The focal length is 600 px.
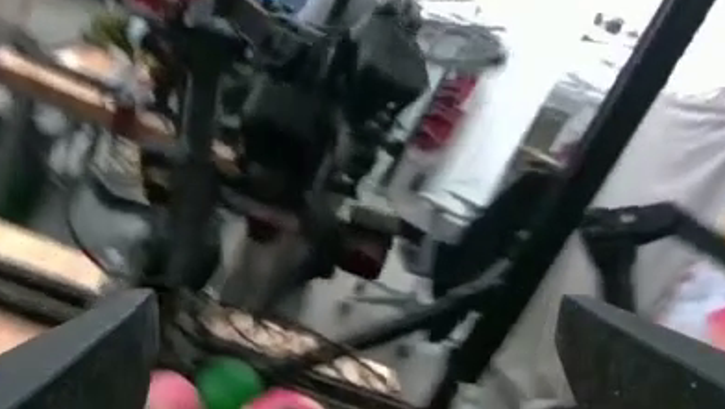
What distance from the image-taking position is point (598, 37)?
4376 millimetres

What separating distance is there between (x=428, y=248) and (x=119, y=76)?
165.4 centimetres

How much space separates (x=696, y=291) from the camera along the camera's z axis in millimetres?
2616

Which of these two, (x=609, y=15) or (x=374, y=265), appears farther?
(x=609, y=15)

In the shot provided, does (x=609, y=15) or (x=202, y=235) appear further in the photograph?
(x=609, y=15)

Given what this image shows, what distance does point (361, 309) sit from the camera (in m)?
3.245

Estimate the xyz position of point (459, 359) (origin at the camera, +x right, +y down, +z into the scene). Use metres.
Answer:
(0.110, 0.179, 0.694)

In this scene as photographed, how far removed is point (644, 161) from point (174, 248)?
2924mm

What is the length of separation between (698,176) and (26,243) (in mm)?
2797

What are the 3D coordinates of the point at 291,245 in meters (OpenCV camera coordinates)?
(-0.051, 0.029, 0.422)

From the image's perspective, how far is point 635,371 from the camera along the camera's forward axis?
88mm

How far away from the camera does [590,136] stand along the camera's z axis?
636mm

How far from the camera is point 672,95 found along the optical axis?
3.089 meters

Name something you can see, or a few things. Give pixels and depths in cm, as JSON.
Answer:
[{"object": "basket", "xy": [274, 371], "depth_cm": 63.8}]

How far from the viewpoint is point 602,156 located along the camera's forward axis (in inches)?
24.96

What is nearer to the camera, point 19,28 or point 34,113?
point 34,113

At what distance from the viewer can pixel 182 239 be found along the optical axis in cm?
59.7

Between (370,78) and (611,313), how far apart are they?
0.374 meters
